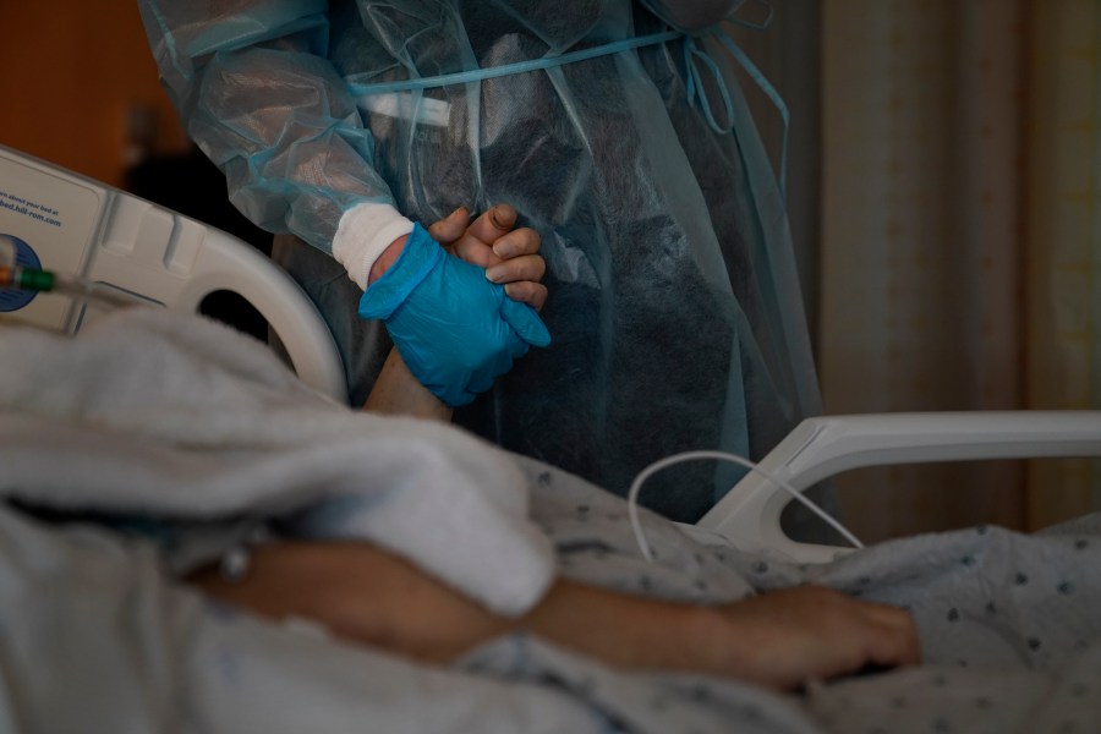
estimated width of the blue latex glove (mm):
96
